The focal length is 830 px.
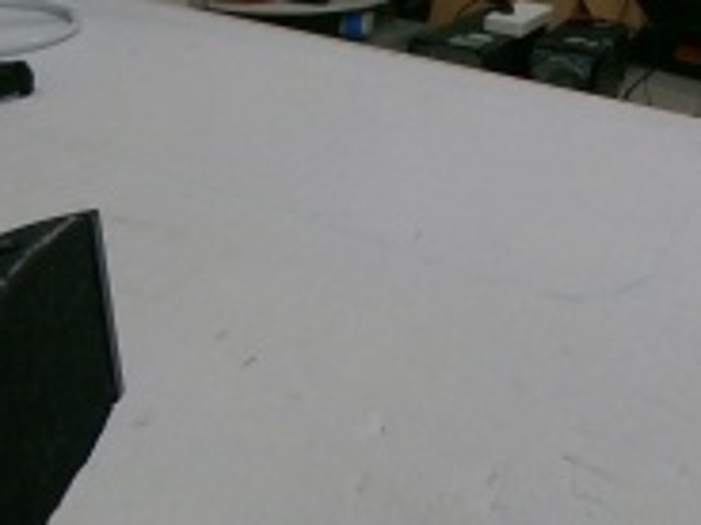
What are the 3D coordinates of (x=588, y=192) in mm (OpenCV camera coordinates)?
(94, -28, 320)

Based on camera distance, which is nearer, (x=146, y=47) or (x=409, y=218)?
(x=409, y=218)

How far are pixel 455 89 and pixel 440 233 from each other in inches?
6.70

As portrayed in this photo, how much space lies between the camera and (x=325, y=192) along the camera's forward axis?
1.028 feet

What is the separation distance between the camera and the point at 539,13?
172.6 cm

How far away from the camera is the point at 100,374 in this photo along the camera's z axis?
0.304 ft

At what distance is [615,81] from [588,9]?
60.4 centimetres

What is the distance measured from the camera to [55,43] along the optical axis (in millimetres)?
481

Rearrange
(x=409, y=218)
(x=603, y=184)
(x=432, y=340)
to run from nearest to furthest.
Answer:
(x=432, y=340) < (x=409, y=218) < (x=603, y=184)

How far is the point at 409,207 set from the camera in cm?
30.4

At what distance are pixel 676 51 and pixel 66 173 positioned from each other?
2.602 meters

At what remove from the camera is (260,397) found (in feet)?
0.685

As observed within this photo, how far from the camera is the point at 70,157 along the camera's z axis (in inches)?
13.18

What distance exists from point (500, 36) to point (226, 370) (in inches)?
60.40

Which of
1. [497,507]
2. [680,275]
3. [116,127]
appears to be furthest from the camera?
[116,127]

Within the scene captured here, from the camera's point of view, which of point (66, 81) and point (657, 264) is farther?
point (66, 81)

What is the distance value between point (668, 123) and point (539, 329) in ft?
0.680

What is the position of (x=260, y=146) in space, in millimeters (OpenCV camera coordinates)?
(-37, -50, 352)

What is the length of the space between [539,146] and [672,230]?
0.086 metres

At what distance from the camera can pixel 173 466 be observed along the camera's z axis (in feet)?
0.615

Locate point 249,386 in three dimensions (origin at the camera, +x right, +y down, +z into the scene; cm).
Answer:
(-2.5, 3.1, 21.3)

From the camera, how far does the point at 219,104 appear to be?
15.74 inches

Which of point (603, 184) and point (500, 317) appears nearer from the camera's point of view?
point (500, 317)
